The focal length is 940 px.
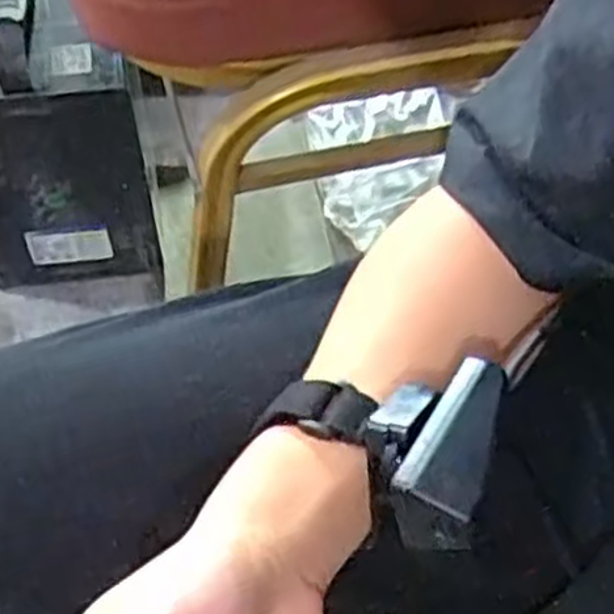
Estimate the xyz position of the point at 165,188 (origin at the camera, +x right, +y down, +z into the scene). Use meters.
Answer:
(-0.164, -0.136, 1.123)

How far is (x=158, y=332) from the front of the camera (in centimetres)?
43.3

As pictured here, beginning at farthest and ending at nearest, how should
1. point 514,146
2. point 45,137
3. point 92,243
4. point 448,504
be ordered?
point 92,243 → point 45,137 → point 514,146 → point 448,504

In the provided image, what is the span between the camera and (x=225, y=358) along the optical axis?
1.401ft

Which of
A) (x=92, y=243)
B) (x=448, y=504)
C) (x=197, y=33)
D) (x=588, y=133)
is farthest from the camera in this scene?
(x=92, y=243)

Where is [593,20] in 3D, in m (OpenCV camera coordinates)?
(0.112, -0.111, 0.377)

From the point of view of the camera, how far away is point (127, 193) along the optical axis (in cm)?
96.0

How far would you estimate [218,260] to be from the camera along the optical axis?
2.534 feet

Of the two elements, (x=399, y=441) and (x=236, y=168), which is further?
(x=236, y=168)

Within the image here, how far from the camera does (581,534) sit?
44.9cm

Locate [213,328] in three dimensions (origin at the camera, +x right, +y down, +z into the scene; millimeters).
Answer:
(-43, 11, 438)

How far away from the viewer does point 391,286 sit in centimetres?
41.0

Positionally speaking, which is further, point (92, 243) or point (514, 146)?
point (92, 243)

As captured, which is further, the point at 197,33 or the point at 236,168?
the point at 236,168

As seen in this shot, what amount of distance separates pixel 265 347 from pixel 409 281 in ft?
0.244

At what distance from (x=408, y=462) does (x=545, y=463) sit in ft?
0.520

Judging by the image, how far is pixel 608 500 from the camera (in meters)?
0.443

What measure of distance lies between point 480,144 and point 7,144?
1.870 ft

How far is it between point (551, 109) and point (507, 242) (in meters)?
0.057

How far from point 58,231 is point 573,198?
2.303 feet

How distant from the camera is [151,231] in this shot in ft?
3.310

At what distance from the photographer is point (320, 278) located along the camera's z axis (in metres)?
0.477

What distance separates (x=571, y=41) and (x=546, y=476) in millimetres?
202
